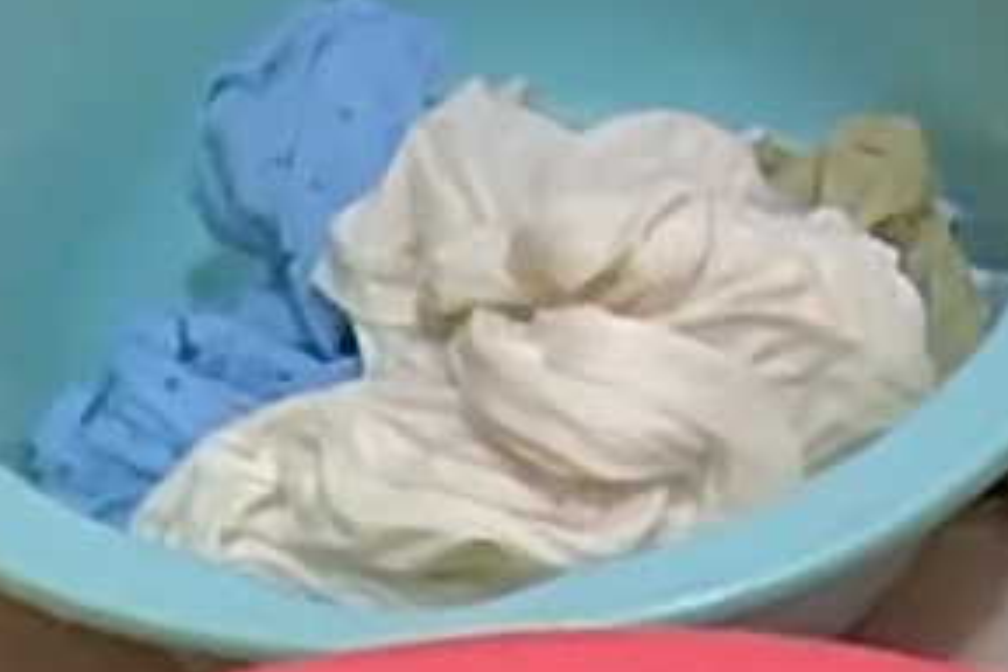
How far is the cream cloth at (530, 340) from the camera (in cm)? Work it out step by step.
Edges: (134, 531), (922, 304)
True size ≈ 20.5 cm
Size in pixels = √((922 - 134)² + (531 - 304)²) = 820 px
Focal length ≈ 2370 px
Distance from the camera = focal length × true size / size in pixels = 2370 × 20.5 / 820 = 59.2 cm
